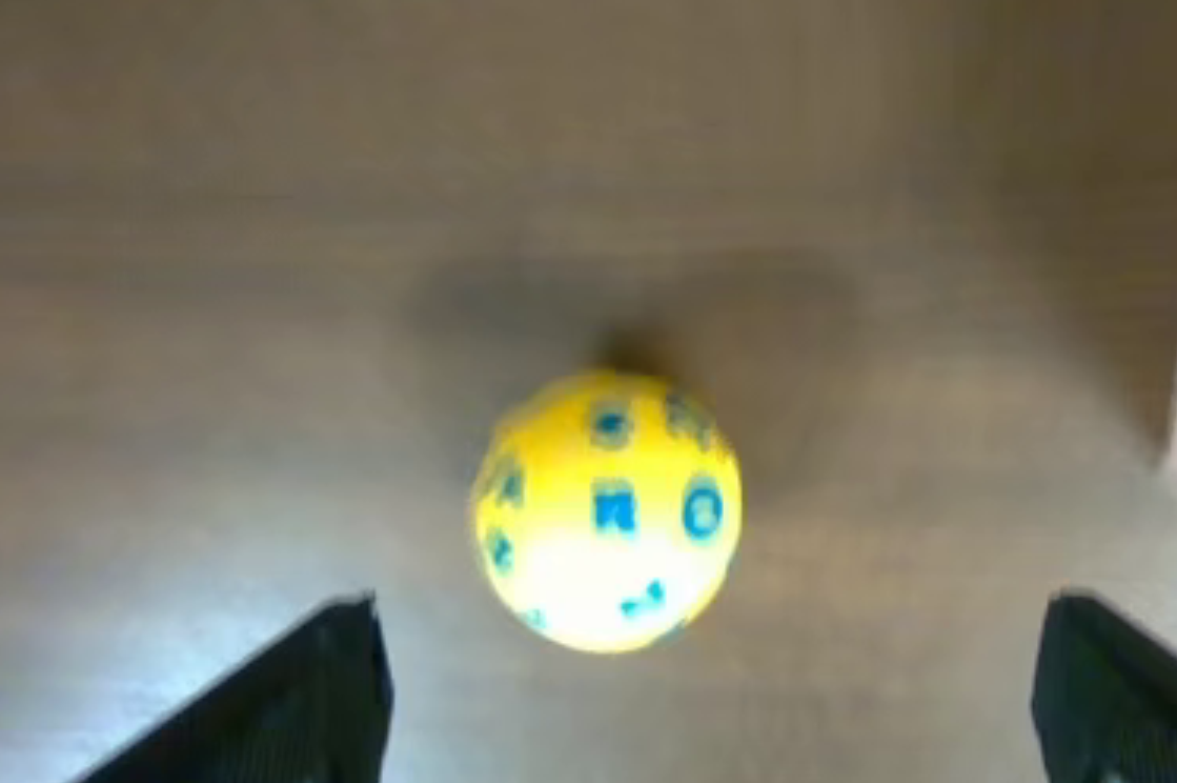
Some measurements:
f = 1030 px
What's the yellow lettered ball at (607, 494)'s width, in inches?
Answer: Around 2.5 inches across.
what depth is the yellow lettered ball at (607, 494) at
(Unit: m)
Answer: About 0.230 meters.
